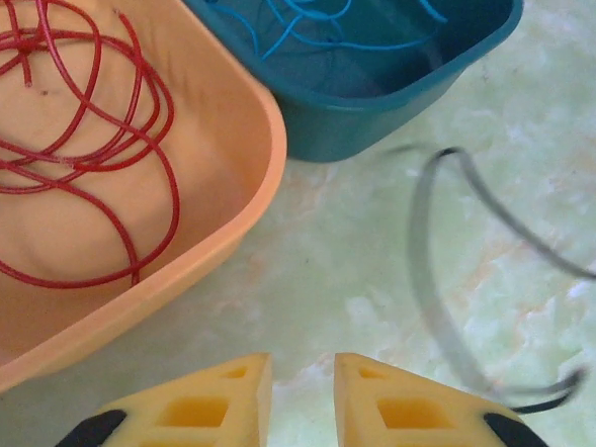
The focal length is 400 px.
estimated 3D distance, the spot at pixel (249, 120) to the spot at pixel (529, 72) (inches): 8.7
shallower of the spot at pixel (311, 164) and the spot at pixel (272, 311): spot at pixel (272, 311)
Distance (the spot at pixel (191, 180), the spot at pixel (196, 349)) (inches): 3.3
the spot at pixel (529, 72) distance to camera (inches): 10.9
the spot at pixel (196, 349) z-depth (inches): 7.0
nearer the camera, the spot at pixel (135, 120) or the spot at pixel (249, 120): spot at pixel (249, 120)
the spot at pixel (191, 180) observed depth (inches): 8.0
